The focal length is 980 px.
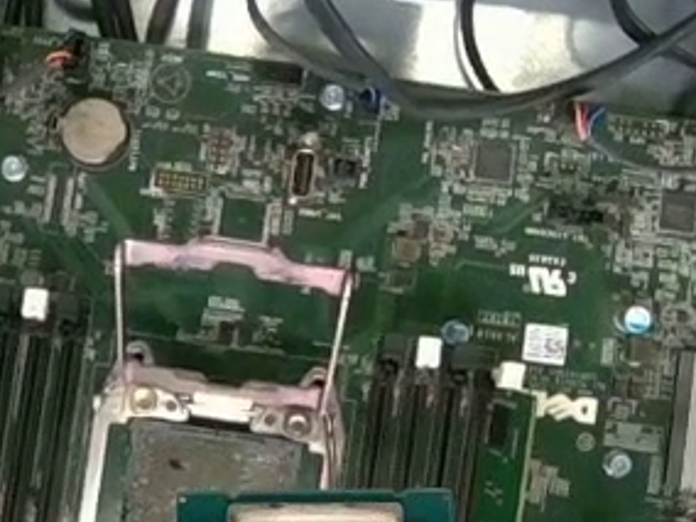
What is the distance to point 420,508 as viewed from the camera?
16.8cm

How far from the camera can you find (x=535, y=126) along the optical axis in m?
0.305

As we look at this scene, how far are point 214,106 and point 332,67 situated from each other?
38 millimetres

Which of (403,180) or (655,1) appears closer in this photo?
(403,180)

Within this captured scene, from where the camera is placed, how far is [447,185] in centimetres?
30.2

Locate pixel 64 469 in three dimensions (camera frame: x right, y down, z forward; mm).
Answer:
(-85, 63, 289)

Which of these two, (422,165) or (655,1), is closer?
(422,165)

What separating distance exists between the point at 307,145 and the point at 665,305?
0.391ft

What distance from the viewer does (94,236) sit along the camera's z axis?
29.3 cm

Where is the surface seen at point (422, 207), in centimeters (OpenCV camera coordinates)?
(2.2, -1.7, 30.1)

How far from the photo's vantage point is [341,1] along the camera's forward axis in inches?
12.45

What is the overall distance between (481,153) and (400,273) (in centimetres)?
4.5

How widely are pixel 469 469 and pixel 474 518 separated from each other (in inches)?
0.59

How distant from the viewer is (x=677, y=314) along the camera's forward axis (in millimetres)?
305

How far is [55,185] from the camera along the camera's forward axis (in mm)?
293

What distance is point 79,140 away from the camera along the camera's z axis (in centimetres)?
28.9

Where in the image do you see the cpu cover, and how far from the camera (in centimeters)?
[231, 256], 29.6 centimeters
